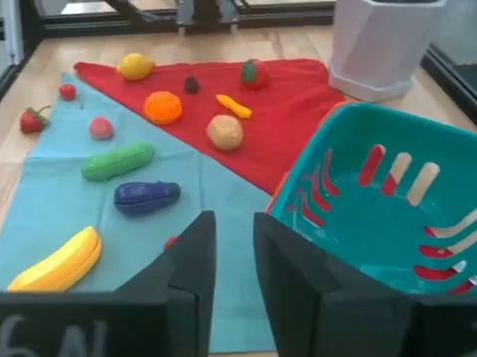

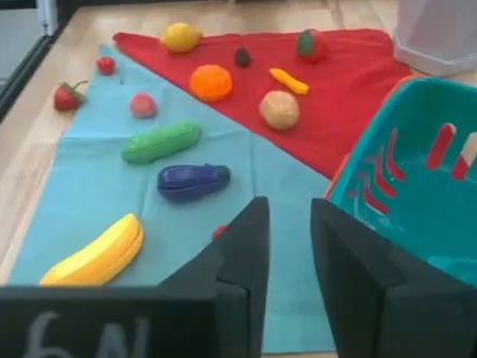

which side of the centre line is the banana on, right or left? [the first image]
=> left
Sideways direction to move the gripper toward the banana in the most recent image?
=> left
